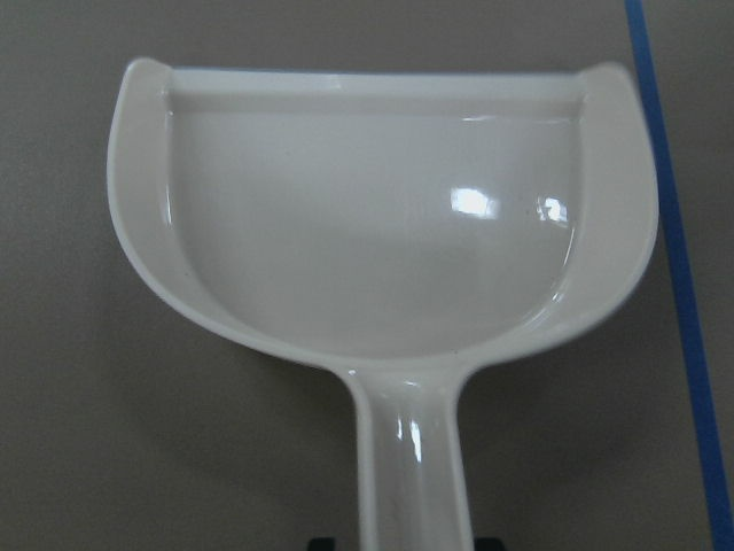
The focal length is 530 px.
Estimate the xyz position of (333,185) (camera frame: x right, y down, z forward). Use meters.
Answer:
(-0.016, -0.044, 0.250)

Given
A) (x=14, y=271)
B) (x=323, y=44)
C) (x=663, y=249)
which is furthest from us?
(x=323, y=44)

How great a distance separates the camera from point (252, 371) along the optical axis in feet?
0.75

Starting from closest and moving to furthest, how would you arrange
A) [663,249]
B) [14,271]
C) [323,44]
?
[14,271] < [663,249] < [323,44]

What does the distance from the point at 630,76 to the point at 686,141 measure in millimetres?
47

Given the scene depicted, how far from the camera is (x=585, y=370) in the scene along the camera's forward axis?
23.8 cm

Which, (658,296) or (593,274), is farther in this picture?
(658,296)

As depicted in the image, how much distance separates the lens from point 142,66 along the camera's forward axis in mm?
254

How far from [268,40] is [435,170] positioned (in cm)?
11.8

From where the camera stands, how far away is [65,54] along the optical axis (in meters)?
0.28

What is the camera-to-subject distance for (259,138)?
0.26 m

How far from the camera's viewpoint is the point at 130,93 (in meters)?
0.25

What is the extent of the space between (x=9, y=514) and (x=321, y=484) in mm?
122

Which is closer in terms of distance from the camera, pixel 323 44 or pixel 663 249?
pixel 663 249

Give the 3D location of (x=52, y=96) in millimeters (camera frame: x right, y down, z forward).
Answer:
(-159, -92, 269)

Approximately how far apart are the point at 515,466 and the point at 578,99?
0.18m

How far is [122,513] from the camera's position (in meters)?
0.21

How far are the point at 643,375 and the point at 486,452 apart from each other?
0.263 feet

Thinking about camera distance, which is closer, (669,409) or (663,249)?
(669,409)

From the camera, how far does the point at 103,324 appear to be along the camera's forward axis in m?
0.23

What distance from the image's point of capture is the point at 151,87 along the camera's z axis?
0.831ft

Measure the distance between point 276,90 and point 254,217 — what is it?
6.6 cm

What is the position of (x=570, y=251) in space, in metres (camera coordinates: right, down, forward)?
(0.092, -0.012, 0.242)
